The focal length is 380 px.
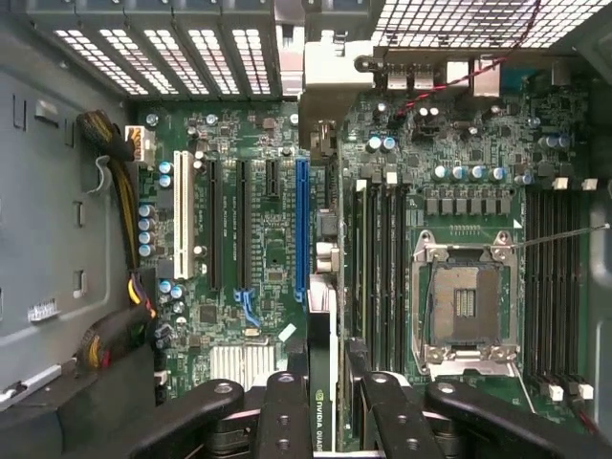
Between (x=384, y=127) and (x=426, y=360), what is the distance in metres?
0.166

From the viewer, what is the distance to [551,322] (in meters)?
0.269

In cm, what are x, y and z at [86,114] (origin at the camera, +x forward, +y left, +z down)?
(19.8, 11.6, -6.4)

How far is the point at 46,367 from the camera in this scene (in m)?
0.178

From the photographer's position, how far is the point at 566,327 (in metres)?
0.268

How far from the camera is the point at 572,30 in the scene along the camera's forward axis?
21.0 centimetres

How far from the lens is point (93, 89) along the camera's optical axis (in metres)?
0.219

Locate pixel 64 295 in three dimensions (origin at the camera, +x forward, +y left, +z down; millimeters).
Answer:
(194, 125, 32)

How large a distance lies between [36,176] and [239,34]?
11.5 centimetres

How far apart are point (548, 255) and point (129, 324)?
27.8cm

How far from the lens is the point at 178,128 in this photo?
0.264 metres

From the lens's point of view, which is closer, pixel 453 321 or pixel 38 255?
pixel 38 255

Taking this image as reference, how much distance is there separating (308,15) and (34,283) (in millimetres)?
172

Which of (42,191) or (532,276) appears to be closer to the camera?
(42,191)

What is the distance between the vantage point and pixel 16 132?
16.1 cm

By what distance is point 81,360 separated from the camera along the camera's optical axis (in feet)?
0.642

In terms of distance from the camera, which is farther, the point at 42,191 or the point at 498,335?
the point at 498,335

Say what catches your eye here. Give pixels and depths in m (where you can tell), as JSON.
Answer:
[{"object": "motherboard", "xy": [259, 248], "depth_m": 0.266}, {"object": "gpu", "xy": [322, 286]}]
